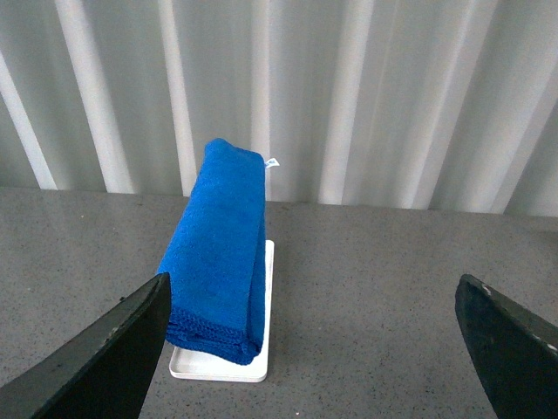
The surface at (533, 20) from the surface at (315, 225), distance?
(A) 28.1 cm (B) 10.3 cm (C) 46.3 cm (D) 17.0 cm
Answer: (C)
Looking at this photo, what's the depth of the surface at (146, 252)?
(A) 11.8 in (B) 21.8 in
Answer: (B)
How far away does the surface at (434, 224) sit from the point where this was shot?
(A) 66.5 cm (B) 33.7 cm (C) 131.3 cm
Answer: (A)
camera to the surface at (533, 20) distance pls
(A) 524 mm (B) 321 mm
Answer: (A)
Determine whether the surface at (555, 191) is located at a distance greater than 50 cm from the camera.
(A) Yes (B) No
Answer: (A)
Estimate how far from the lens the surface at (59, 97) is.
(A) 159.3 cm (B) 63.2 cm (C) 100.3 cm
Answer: (B)
